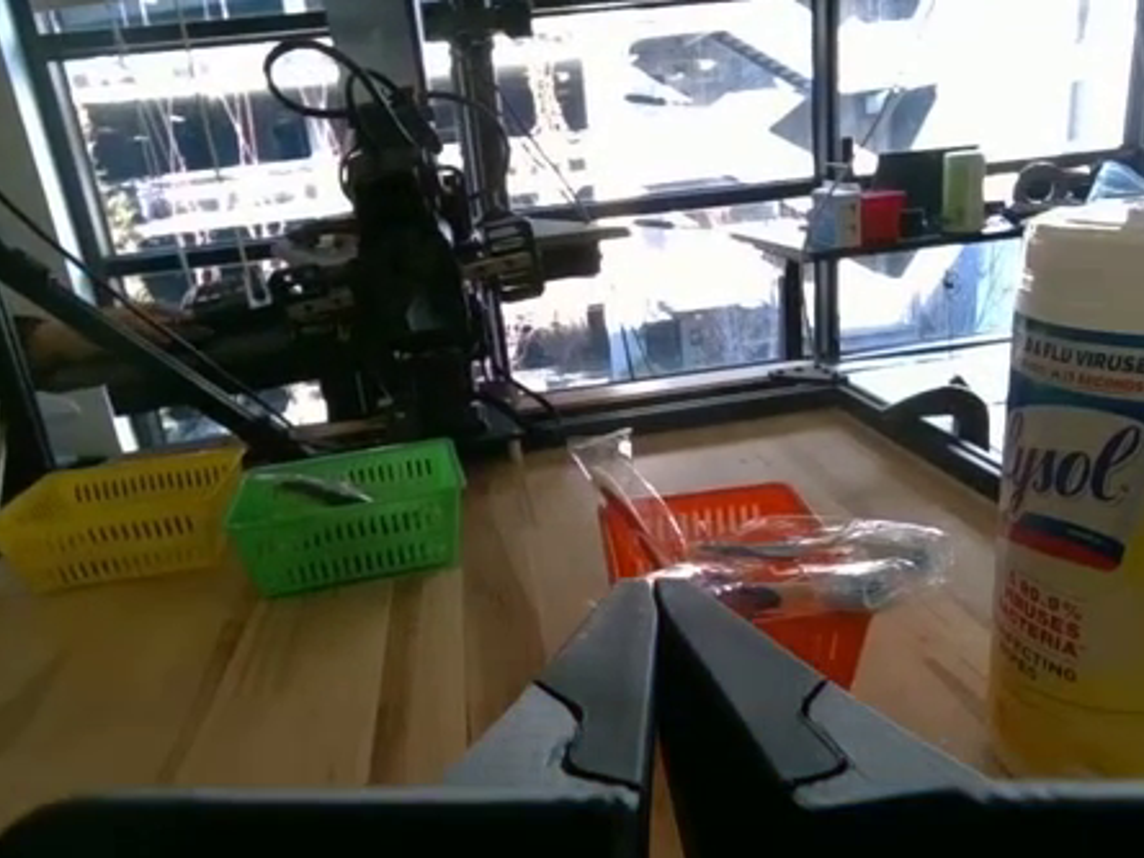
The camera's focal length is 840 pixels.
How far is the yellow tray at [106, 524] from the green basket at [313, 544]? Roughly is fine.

0.16 m

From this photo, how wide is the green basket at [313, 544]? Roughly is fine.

0.14 m

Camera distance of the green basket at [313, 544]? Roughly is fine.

0.53 m

